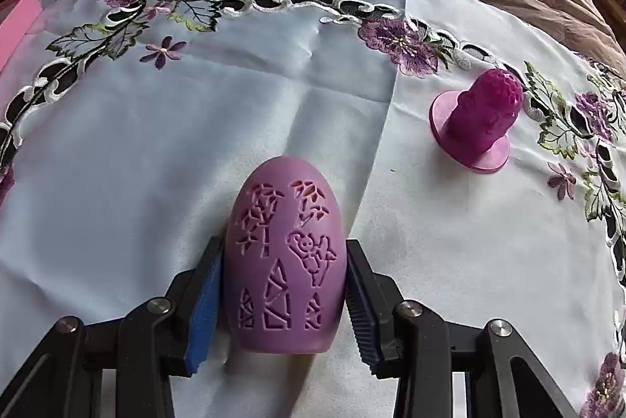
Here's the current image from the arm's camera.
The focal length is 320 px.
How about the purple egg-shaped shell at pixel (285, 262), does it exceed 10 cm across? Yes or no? no
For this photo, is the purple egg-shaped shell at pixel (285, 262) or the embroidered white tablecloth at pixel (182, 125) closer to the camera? purple egg-shaped shell
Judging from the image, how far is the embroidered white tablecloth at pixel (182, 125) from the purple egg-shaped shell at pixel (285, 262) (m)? 0.088
